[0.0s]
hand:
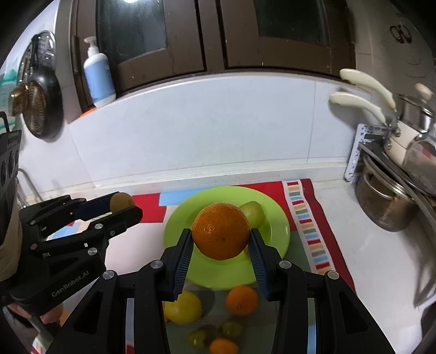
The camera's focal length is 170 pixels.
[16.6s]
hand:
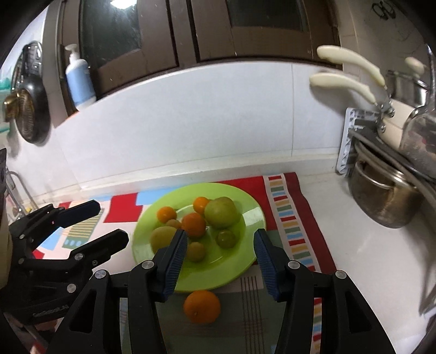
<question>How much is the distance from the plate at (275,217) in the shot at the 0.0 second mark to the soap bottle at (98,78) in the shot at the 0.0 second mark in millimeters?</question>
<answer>471</answer>
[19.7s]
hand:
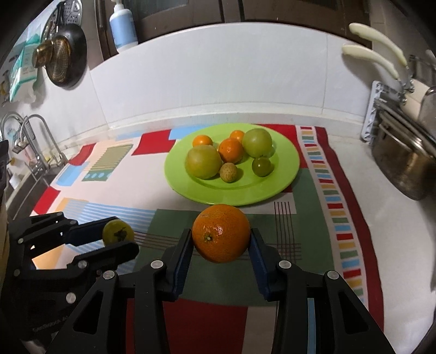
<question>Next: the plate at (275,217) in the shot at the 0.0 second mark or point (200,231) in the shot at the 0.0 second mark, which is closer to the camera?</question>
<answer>point (200,231) in the shot at the 0.0 second mark</answer>
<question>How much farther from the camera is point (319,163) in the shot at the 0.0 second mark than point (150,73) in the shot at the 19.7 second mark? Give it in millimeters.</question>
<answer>64</answer>
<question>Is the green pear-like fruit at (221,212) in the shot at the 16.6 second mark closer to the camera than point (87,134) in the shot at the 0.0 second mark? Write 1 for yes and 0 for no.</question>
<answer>1</answer>
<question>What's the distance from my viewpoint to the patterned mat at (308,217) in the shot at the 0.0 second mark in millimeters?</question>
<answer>298</answer>
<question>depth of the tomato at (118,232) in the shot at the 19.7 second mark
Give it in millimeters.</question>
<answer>110</answer>
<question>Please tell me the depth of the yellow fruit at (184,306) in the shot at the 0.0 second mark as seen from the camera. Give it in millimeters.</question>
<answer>161</answer>
